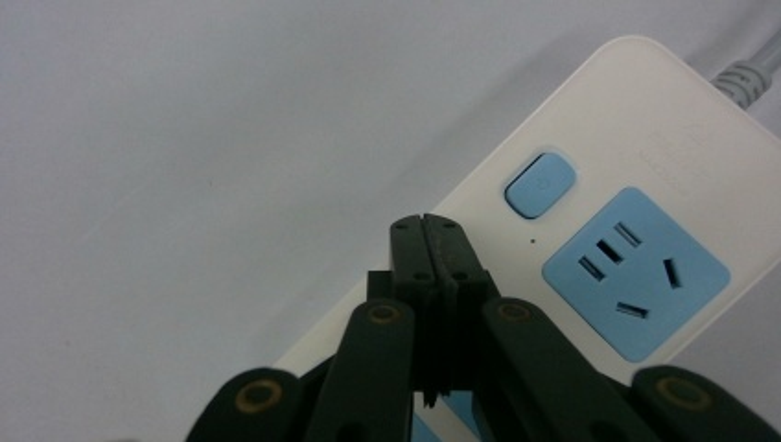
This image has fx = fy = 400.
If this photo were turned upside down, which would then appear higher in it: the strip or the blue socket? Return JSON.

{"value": "the blue socket"}

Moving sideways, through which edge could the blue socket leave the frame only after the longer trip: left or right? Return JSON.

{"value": "left"}

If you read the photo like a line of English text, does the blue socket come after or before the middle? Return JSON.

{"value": "after"}

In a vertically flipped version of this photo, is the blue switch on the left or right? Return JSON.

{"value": "right"}

